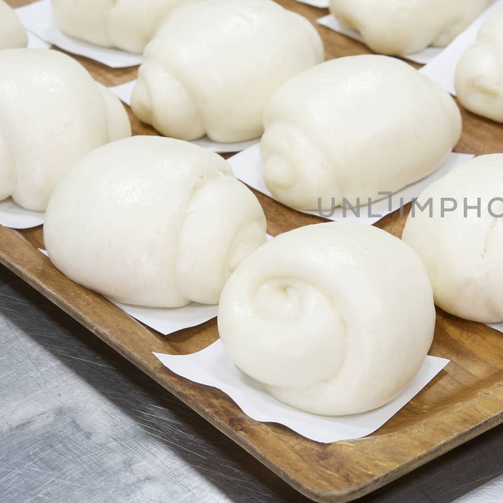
width (the spiral-shaped dough roll at (152, 222)) = 7.7 centimeters
the spiral-shaped dough roll at (152, 222) depth from viewpoint = 50.2 centimeters
